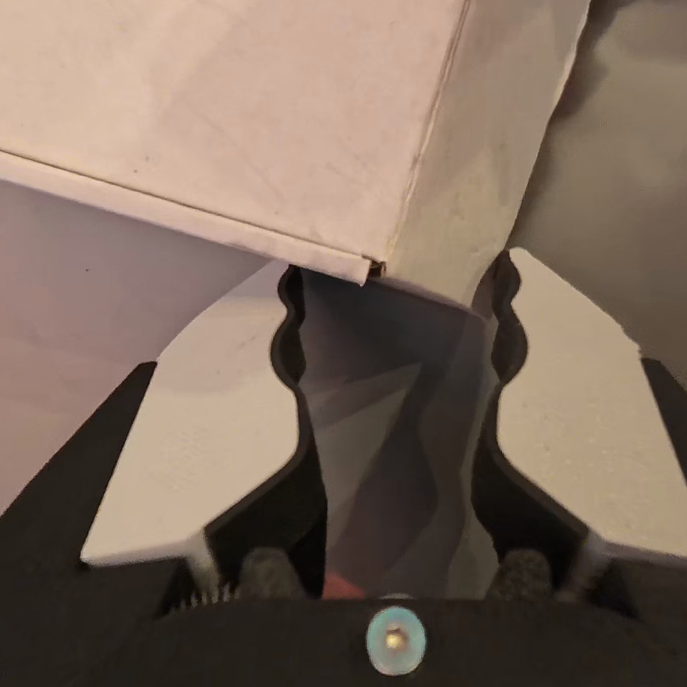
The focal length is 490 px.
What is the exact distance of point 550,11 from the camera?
111mm

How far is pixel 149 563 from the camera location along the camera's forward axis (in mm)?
66

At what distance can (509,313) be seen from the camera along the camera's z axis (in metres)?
0.098

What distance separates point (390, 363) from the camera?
0.153 metres

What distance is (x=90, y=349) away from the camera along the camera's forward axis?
0.518ft

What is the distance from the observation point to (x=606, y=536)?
0.200 ft

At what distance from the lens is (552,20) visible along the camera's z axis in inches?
4.48

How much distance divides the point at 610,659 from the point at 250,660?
0.035 m

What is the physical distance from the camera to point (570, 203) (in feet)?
0.471

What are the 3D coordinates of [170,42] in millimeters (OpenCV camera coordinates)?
(-32, -57, 92)

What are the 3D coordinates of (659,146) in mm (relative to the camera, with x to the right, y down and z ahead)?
(100, -63, 139)

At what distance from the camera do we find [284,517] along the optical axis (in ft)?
0.246

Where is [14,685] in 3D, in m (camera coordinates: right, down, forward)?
(-0.032, 0.033, 0.057)
